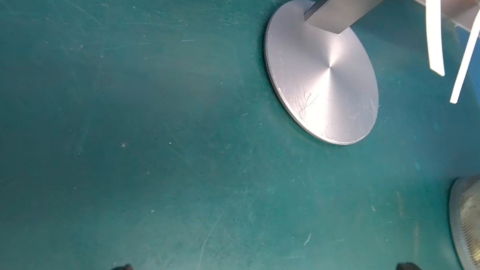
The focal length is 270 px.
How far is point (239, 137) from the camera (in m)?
0.266
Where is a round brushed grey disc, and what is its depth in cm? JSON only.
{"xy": [317, 61], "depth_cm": 34.3}
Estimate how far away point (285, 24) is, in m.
0.331
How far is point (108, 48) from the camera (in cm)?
22.6
